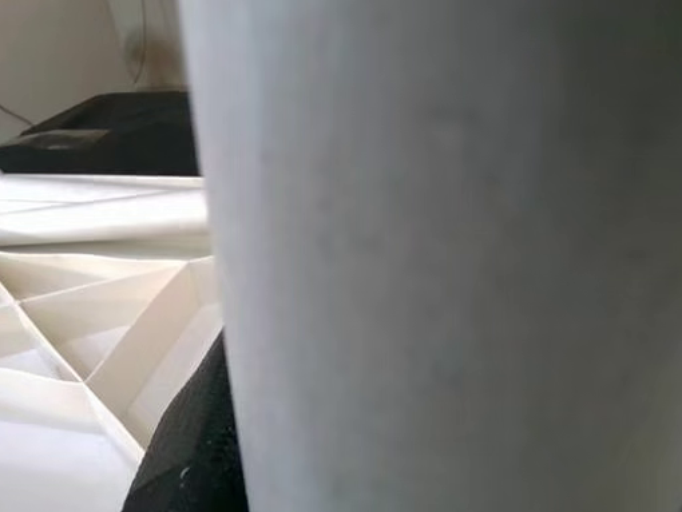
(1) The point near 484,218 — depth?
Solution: 46 millimetres.
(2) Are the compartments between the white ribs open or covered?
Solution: Open
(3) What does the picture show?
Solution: A large, blurry grey surface fills the right side, with a white ribbed piece and black objects visible on the left.
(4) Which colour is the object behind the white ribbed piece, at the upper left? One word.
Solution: Black
